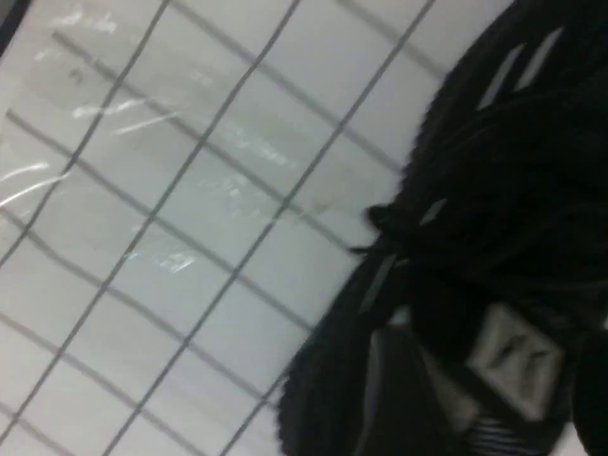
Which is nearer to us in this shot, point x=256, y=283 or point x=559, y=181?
point x=559, y=181
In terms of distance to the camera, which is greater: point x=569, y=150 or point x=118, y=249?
point x=118, y=249
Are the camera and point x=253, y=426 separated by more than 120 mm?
yep
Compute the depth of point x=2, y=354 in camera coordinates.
~280 mm
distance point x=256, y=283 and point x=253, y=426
~72 mm
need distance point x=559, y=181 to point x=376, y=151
~73 mm
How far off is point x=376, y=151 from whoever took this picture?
~253 mm
